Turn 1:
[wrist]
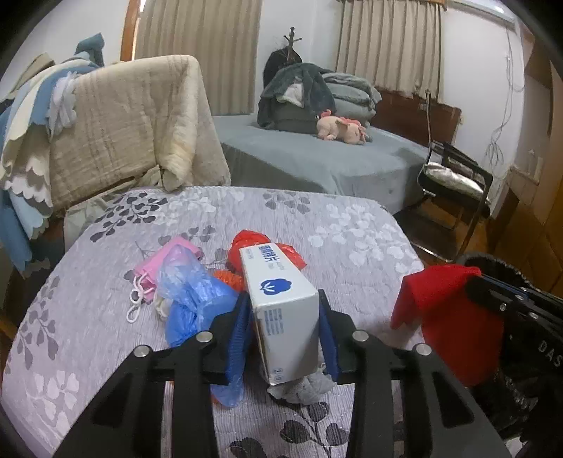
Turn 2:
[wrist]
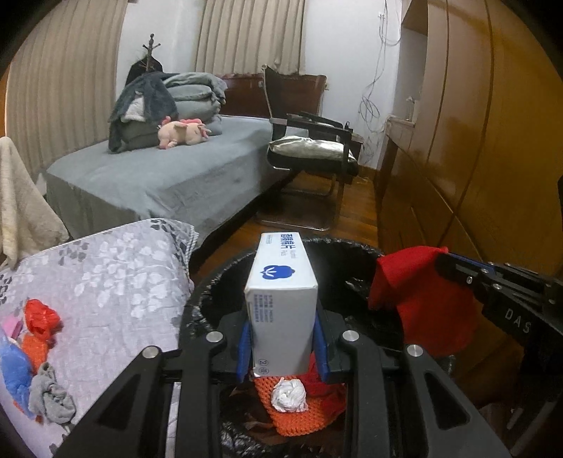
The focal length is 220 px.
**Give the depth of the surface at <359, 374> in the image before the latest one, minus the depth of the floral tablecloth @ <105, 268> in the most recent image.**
-7.9 in

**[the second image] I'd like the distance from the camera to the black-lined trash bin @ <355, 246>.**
~13.4 in

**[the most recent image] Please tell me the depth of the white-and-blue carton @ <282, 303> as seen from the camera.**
~3.4 in

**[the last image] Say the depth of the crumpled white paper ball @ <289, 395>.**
~10.2 in

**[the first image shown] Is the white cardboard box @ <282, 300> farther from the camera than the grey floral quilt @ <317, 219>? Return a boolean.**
false

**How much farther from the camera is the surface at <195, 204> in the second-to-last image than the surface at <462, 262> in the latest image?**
9.3 in

